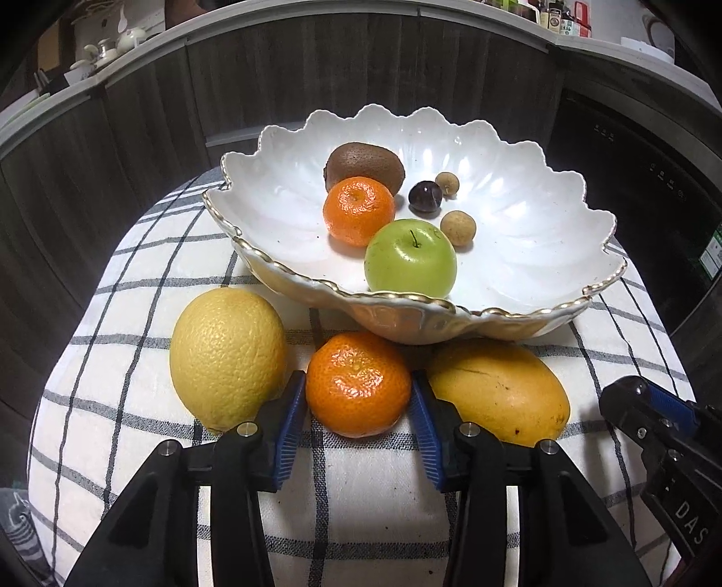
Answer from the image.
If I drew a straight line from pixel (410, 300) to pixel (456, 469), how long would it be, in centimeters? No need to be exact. approx. 5cm
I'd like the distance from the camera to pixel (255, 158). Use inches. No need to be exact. approx. 7in
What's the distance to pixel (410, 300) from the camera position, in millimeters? approx. 77mm
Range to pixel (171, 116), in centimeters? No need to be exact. approx. 53cm
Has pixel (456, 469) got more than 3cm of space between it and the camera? yes
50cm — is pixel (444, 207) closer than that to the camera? yes
